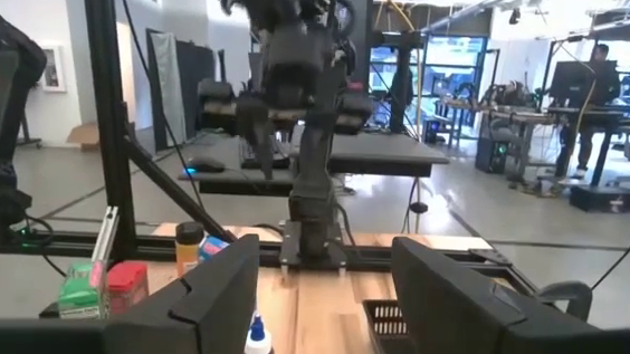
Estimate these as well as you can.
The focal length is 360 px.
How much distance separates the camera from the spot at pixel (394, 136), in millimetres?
1389 millimetres

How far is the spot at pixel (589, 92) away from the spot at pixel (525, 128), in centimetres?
84 centimetres

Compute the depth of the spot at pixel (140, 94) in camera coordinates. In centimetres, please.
480 centimetres

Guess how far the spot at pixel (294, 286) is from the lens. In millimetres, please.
621 millimetres

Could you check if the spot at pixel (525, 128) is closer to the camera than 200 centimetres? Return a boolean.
False

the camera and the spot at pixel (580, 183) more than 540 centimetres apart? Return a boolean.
False

